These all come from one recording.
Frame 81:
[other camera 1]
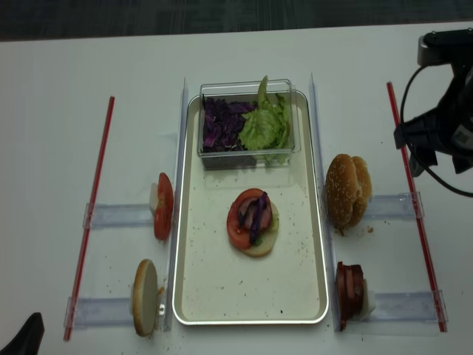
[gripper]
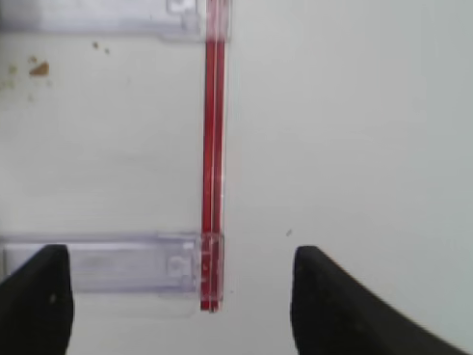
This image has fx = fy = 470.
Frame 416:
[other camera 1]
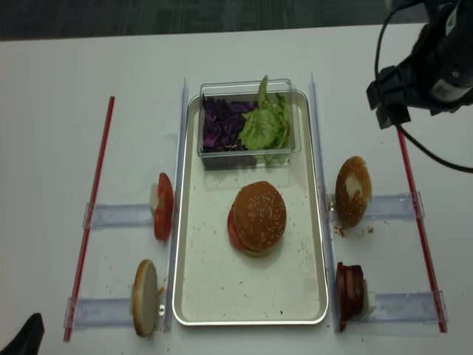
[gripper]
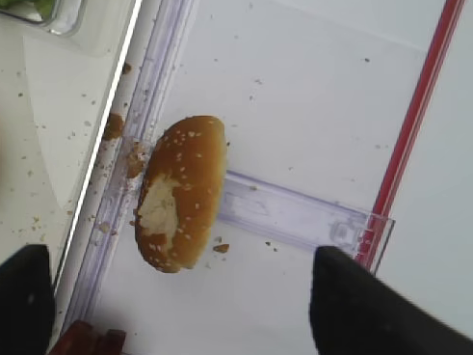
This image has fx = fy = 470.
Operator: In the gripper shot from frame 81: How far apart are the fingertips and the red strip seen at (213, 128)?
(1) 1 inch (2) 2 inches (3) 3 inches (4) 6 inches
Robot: (4) 6 inches
